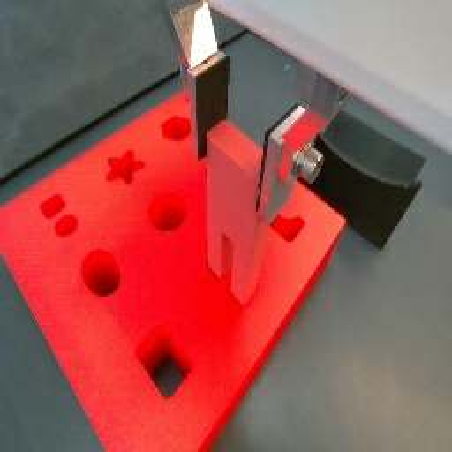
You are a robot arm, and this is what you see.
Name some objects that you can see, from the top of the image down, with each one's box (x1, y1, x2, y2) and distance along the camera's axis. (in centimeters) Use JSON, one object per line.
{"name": "red shape sorting board", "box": [0, 95, 344, 452], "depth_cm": 22.4}
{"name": "black curved block", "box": [309, 111, 424, 249], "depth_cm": 27.4}

